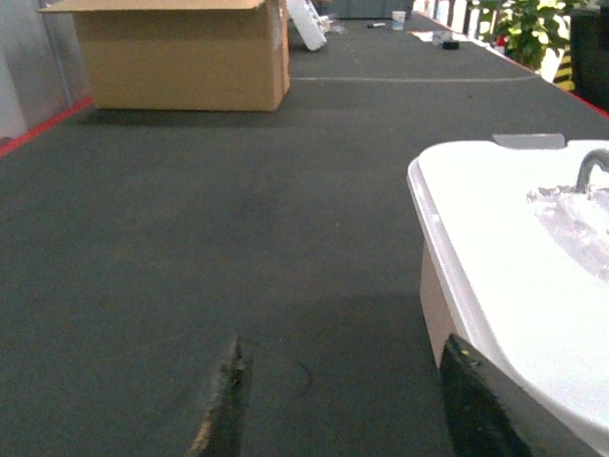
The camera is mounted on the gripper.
**Question:** Roughly how much farther back than the box at x=524, y=275 is point x=377, y=341? In centimetres, please.
**Answer:** about 18.1 cm

**Question:** Next: point x=29, y=59 or point x=172, y=211, which is closer to the camera?
**Answer:** point x=172, y=211

**Question:** What's the depth of point x=204, y=339 in this frame? In centimetres, please.
**Answer:** about 45.3 cm

**Question:** Which is closest to the camera between point x=73, y=286 and point x=513, y=253?
**Answer:** point x=513, y=253

**Question:** Along the viewing direction, how far away is point x=446, y=319? In centimetres, please.
**Answer:** about 30.9 cm

**Question:** dist point x=73, y=286 to the box at x=524, y=275? In centimetres, please.
**Answer:** about 48.3 cm

**Question:** Point x=446, y=319 and point x=377, y=341: distance? In centimetres, please.
**Answer:** about 14.6 cm

